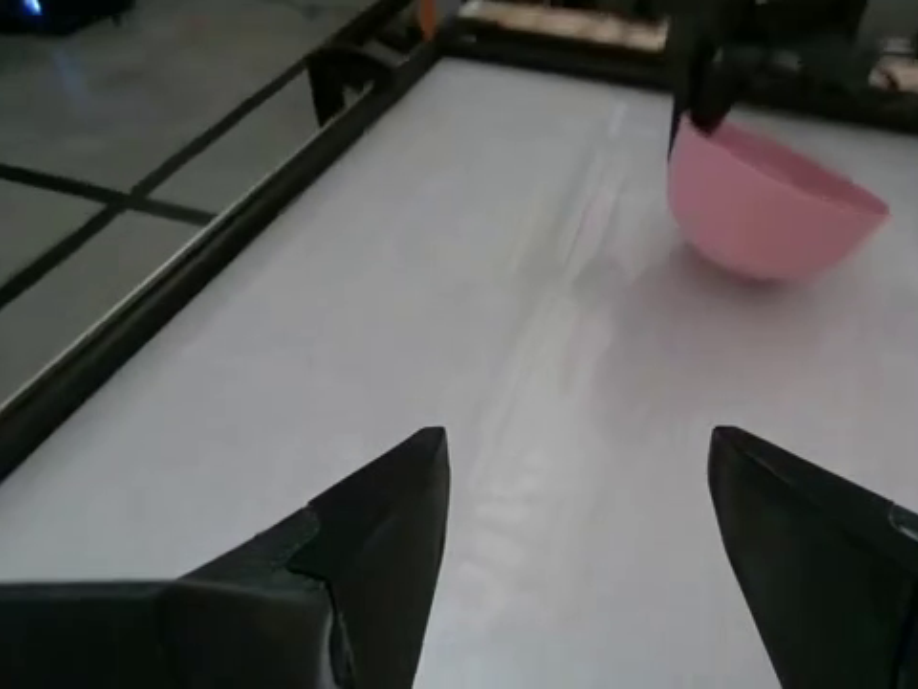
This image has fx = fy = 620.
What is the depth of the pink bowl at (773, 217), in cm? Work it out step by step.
Actual size ≈ 12.4 cm
Edge pixels: (670, 163), (847, 255)
Apparent size = √((847 − 670)² + (255 − 163)²) = 199 px
Distance from the camera = focal length × actual size ÷ apparent size = 620 × 12.4 ÷ 199 = 38.6 cm
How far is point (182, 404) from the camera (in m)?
0.362
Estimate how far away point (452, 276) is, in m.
0.442
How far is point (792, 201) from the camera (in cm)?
35.3
